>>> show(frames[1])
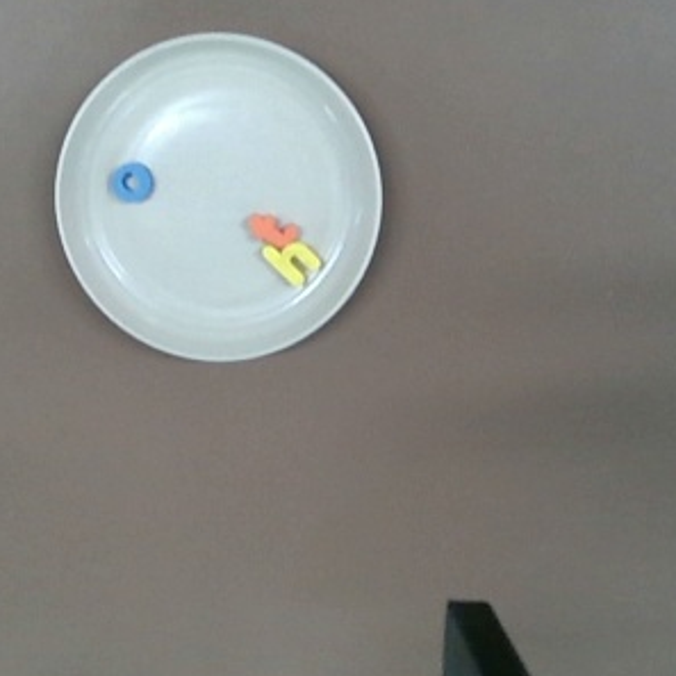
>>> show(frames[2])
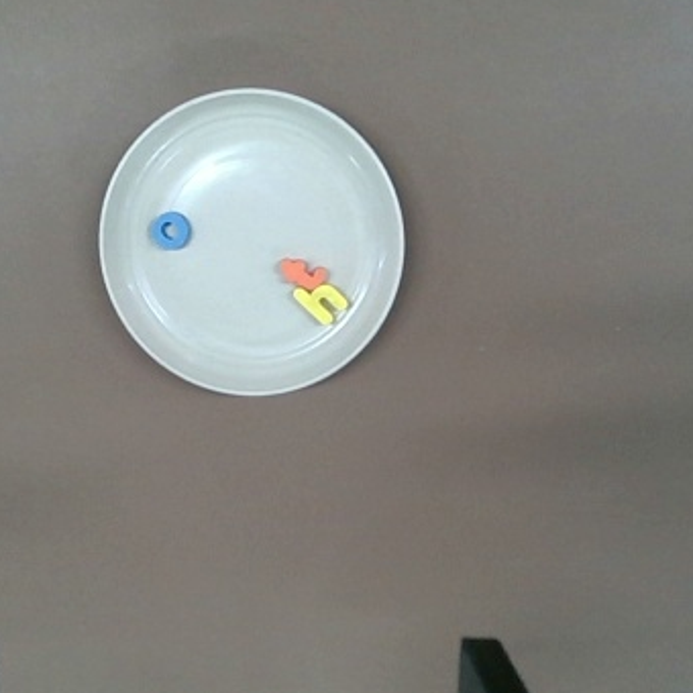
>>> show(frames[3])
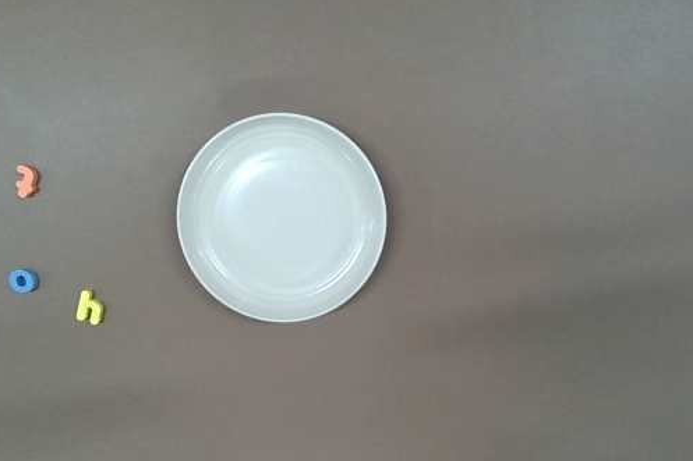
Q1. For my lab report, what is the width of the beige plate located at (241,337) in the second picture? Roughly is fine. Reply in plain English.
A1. Around 20 cm across.

